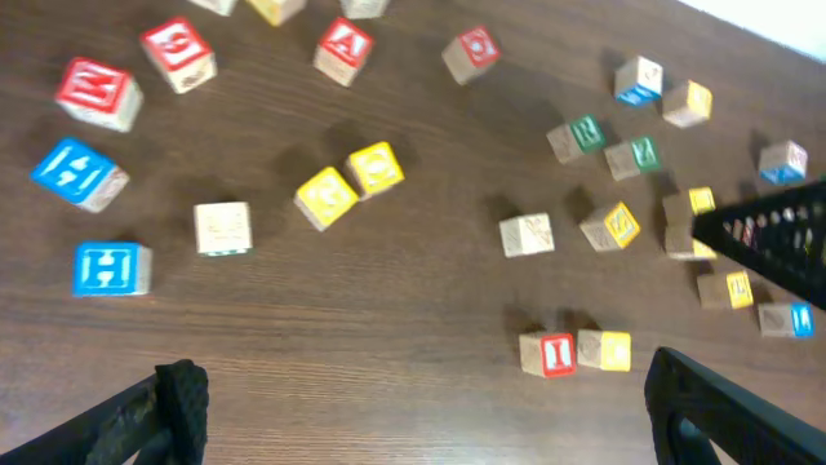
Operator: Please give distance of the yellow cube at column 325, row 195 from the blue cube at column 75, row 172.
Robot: 144mm.
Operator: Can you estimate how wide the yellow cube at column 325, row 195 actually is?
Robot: 36mm.
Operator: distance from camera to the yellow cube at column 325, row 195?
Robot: 289mm.
